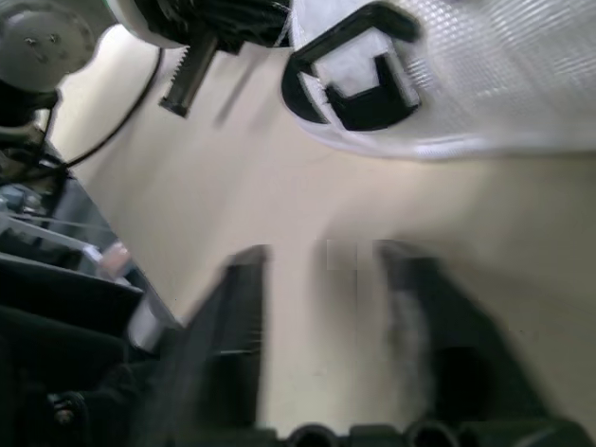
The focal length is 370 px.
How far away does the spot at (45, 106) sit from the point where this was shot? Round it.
0.25 meters
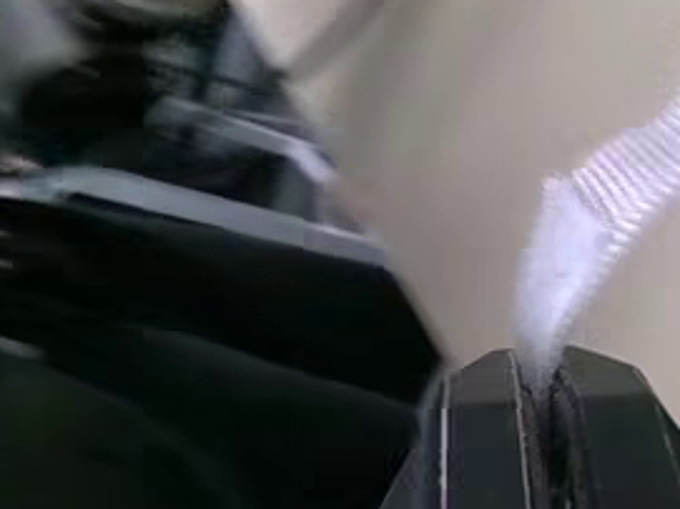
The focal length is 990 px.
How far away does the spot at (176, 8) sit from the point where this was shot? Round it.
0.35 meters
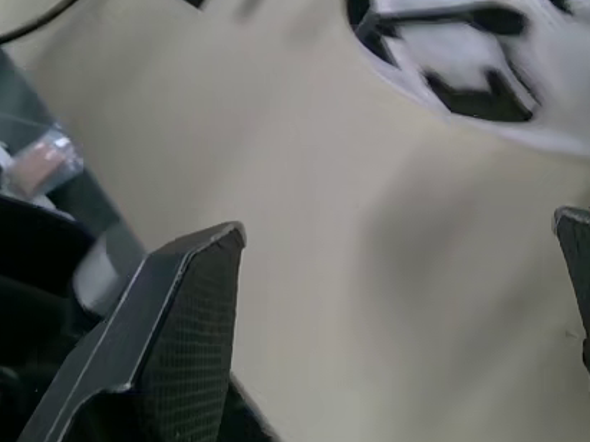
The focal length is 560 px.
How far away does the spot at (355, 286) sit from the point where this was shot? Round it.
0.15 meters
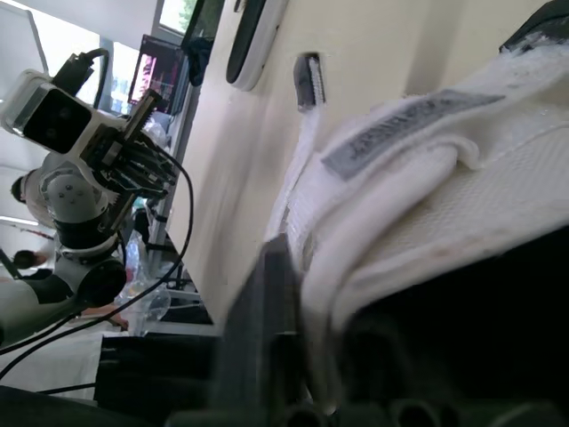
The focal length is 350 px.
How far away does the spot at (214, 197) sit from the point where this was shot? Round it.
0.47 meters
